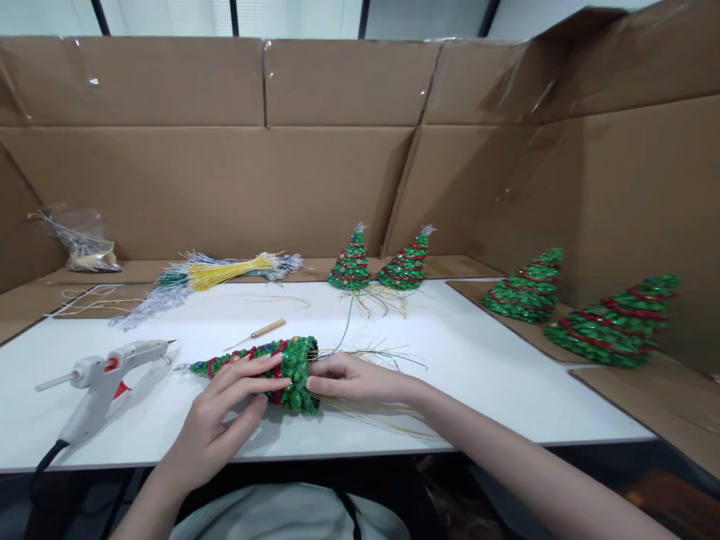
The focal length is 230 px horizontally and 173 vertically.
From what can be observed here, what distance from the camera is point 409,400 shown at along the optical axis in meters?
0.265

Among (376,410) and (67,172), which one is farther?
(67,172)

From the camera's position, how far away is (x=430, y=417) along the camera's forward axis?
0.893 ft

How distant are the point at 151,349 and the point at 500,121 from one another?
3.014 ft

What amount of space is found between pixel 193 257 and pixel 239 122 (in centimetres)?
45.2

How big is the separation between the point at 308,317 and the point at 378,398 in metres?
0.226

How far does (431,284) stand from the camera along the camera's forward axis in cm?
65.6

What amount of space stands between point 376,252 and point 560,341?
44.8 centimetres

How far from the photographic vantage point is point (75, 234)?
0.439 metres

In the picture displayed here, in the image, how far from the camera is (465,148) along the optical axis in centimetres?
68.2

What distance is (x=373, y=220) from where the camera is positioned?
0.731m

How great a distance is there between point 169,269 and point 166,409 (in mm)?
434

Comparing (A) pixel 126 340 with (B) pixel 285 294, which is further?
(B) pixel 285 294

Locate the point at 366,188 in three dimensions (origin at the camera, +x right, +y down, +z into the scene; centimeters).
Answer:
(1.3, -28.9, 65.7)

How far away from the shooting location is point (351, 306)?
0.502 m

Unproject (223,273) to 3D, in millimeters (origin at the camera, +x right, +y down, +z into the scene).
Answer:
(-321, 12, 500)

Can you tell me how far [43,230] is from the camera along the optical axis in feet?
1.255

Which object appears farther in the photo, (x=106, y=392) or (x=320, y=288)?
(x=320, y=288)

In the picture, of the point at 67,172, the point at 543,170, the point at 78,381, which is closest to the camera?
the point at 78,381

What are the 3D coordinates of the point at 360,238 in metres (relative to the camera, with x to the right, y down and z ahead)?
(-0.002, -0.092, 0.533)

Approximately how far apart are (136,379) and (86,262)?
19.26 inches

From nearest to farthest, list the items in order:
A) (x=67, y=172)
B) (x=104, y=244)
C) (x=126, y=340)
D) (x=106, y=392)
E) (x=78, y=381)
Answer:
1. (x=78, y=381)
2. (x=106, y=392)
3. (x=126, y=340)
4. (x=67, y=172)
5. (x=104, y=244)

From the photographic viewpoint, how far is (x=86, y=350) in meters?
0.253
